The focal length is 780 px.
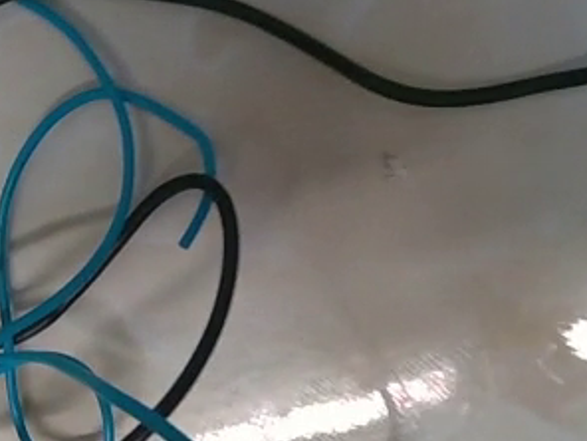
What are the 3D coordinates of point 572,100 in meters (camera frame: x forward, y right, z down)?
(0.125, 0.042, -0.018)

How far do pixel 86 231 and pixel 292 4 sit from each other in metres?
0.05

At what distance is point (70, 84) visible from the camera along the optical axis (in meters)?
0.13

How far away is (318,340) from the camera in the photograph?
136 mm

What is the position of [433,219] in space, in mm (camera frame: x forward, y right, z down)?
(130, 22, 0)

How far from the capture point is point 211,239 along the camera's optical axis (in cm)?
13.2

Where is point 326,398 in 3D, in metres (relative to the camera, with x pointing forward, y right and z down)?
(0.139, 0.006, 0.031)

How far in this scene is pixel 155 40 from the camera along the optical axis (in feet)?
0.41

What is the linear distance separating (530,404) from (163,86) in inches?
3.24

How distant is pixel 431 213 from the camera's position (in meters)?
0.13

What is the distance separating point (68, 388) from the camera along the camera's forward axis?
0.14 metres

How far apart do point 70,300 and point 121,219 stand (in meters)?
0.02

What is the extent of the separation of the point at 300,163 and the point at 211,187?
0.01 metres

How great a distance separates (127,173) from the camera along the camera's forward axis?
0.13 meters

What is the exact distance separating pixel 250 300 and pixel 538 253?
48mm

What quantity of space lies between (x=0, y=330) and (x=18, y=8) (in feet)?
0.18

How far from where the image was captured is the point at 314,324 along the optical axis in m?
0.14

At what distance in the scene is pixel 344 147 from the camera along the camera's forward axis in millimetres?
128
